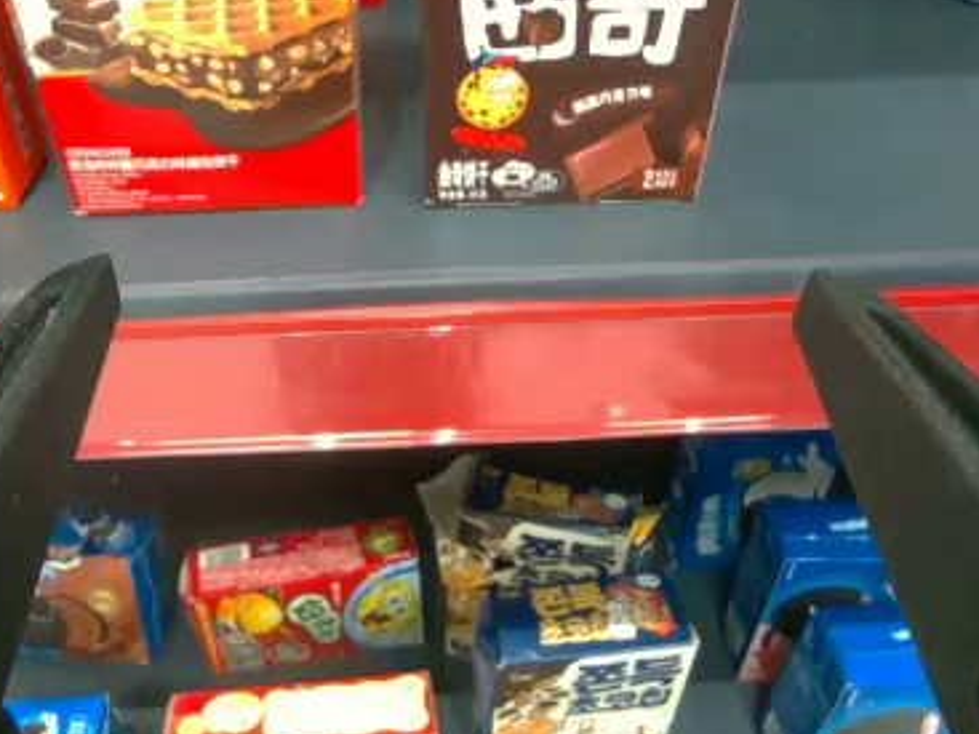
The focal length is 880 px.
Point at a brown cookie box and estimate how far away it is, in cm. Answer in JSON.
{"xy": [588, 14], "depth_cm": 24.8}
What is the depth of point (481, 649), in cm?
46.8
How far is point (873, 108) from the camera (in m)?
0.34
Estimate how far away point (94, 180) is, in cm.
28.5
